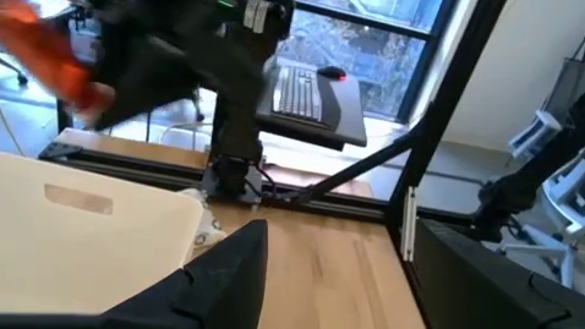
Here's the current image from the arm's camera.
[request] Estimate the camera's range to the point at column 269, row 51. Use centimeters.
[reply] Somewhere near 60.1 cm.
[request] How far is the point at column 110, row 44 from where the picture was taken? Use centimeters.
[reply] 27.0 cm or so.
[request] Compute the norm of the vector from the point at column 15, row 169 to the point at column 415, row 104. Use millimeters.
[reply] Roughly 3748 mm.
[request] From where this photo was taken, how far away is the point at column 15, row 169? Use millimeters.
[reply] It's 442 mm away.
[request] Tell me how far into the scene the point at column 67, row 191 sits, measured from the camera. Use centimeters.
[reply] Close to 46.4 cm.
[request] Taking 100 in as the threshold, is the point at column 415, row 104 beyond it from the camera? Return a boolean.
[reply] True
